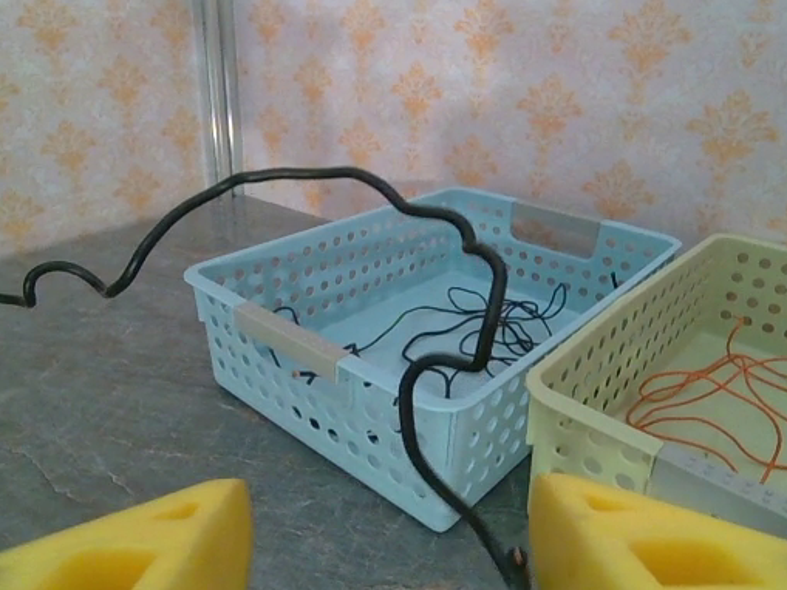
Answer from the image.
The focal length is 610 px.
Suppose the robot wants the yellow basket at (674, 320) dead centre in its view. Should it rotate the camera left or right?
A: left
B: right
B
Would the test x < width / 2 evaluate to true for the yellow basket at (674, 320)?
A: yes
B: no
B
